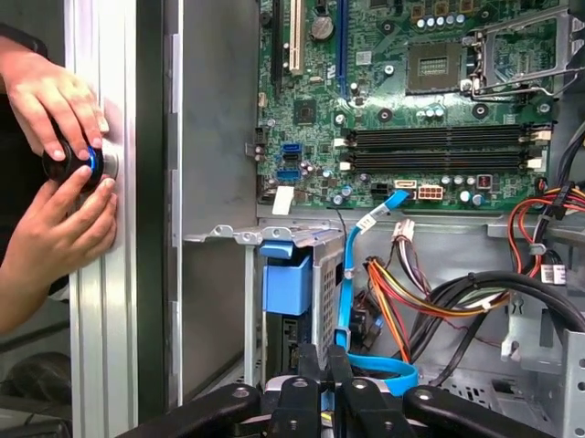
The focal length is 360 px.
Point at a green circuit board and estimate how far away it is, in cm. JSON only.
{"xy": [409, 64], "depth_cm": 30.5}
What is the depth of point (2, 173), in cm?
53.6
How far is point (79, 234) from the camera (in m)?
0.407
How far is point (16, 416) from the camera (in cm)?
65.6
